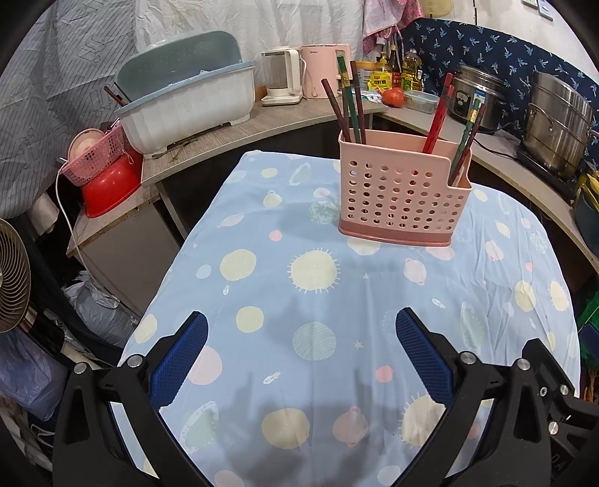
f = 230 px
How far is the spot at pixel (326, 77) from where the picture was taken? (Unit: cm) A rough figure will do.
70 centimetres.
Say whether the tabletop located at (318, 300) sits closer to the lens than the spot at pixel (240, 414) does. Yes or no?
No.
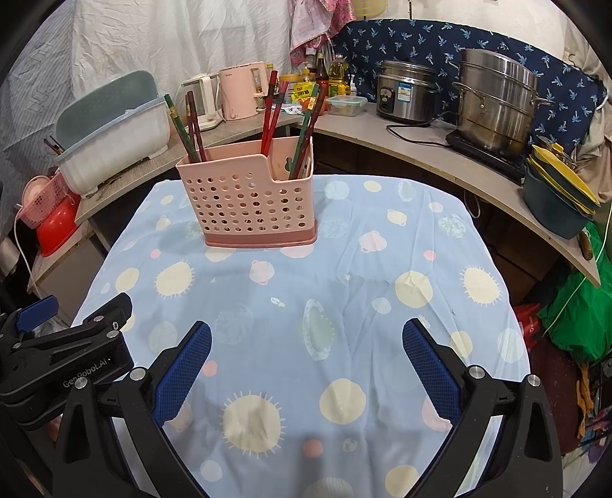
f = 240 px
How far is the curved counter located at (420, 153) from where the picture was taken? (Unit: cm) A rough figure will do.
55 centimetres.
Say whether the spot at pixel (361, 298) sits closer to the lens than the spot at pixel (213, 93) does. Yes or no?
Yes.
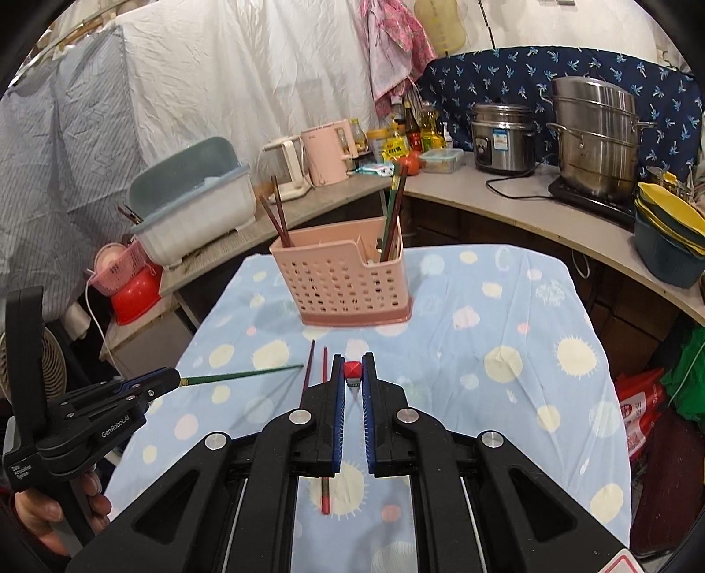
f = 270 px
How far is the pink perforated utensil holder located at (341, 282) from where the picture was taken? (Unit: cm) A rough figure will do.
38 centimetres.
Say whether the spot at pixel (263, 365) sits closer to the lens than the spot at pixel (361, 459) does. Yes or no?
No.
